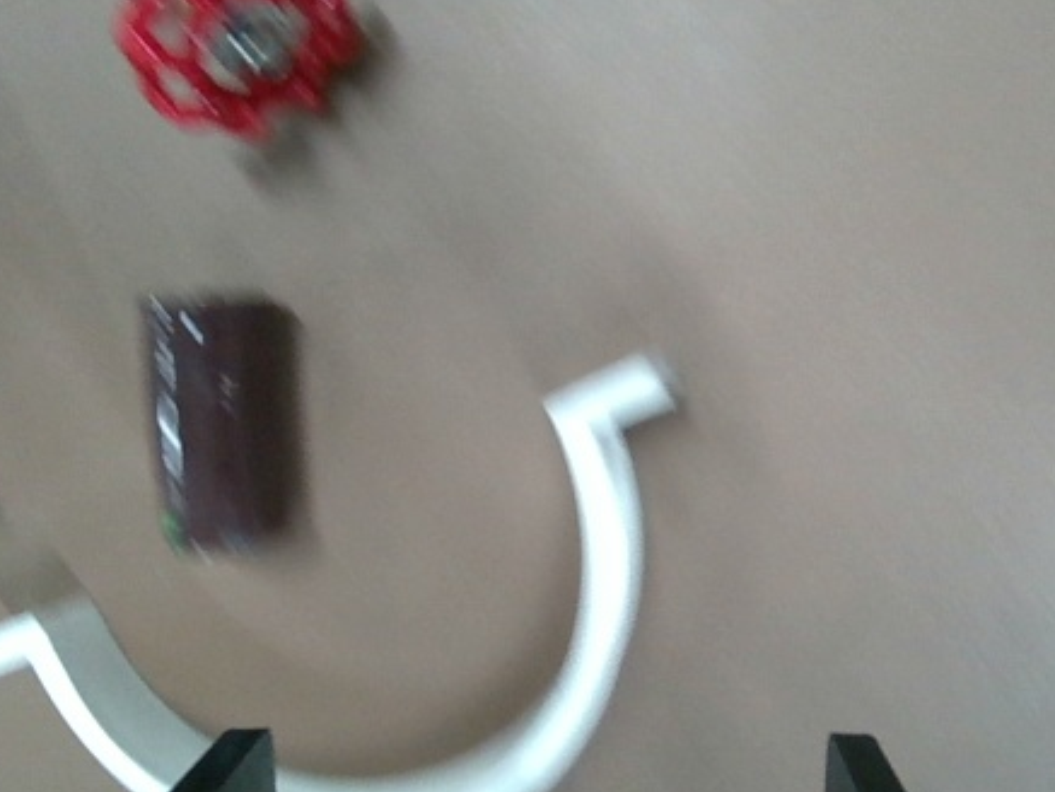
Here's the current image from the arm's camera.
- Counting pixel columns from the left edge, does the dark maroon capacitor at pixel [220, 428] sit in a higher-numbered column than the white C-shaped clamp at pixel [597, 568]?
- no
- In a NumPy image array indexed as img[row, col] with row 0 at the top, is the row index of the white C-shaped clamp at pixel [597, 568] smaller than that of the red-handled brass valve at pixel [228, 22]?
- no
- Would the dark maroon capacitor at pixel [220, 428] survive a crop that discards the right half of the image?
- yes
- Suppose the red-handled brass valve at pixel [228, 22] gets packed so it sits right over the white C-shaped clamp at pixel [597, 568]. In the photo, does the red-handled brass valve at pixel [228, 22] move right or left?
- right
